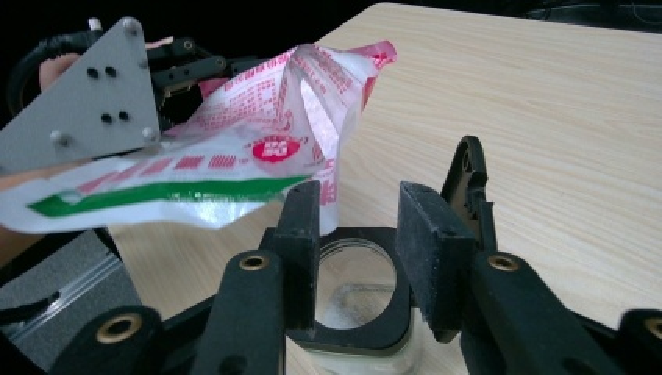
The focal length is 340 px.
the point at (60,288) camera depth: 125 centimeters
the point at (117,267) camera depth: 124 centimeters
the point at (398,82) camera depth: 45 centimeters
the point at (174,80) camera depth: 22 centimeters
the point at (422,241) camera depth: 8 centimeters
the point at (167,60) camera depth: 22 centimeters
